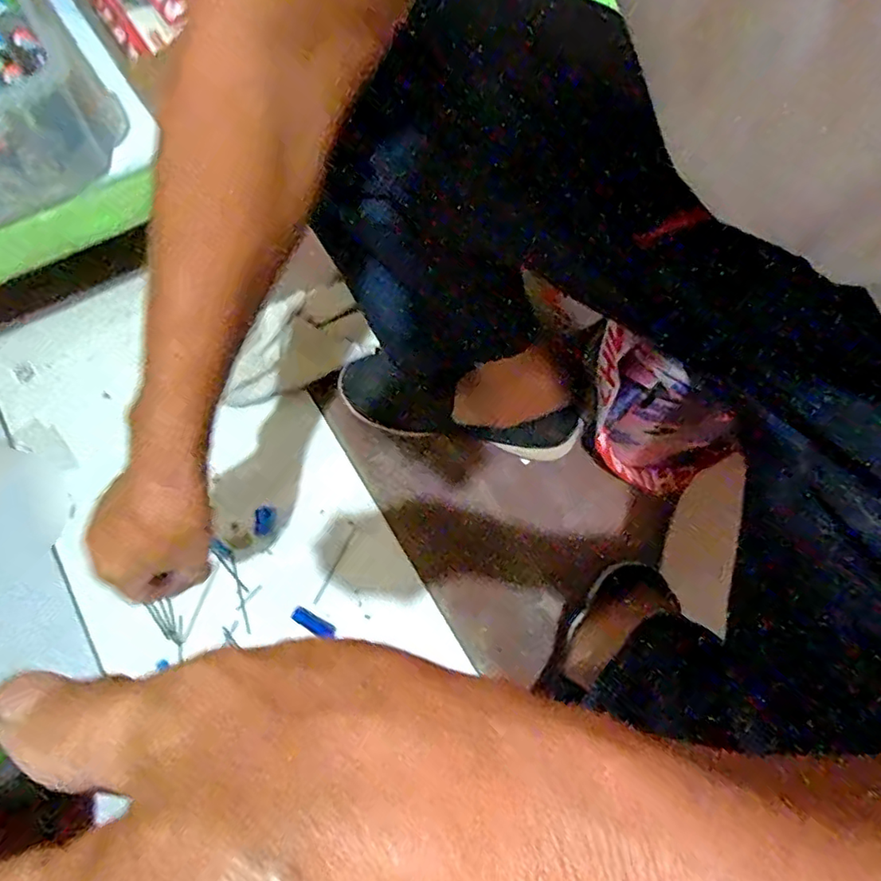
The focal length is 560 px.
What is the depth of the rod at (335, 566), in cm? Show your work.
Edges: (351, 521), (317, 604)
Real size ≈ 9.5 cm
Apparent size = sqrt((351 - 317)^2 + (604 - 521)^2) = 90 px
Depth = focal length * real size / apparent size = 560 * 9.5 / 90 = 59.1 cm
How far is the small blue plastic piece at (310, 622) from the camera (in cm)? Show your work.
Edges: (292, 612), (334, 637)
Real size ≈ 4.9 cm
Apparent size = sqrt((334 - 292)^2 + (637 - 612)^2) = 49 px
Depth = focal length * real size / apparent size = 560 * 4.9 / 49 = 56.0 cm
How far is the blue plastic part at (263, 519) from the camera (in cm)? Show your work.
Edges: (265, 506), (265, 536)
Real size ≈ 3.3 cm
Apparent size = 536 - 506 = 30 px
Depth = focal length * real size / apparent size = 560 * 3.3 / 30 = 61.6 cm
